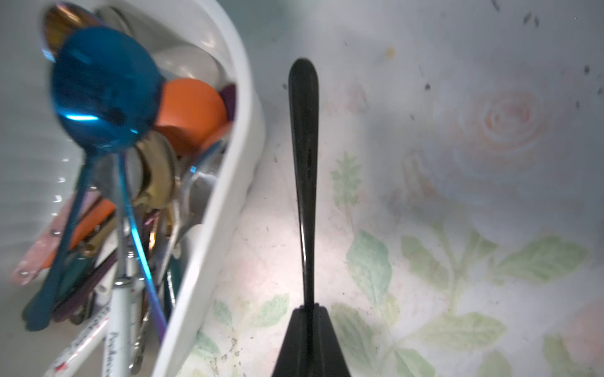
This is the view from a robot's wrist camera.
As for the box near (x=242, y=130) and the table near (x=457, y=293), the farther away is the table.
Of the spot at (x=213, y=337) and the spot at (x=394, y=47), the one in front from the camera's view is the spot at (x=394, y=47).
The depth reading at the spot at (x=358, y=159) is 6 in.
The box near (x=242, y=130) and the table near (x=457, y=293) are 7 in apart.
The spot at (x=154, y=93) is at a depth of 4 in.
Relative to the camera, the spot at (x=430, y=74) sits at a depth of 6 in.
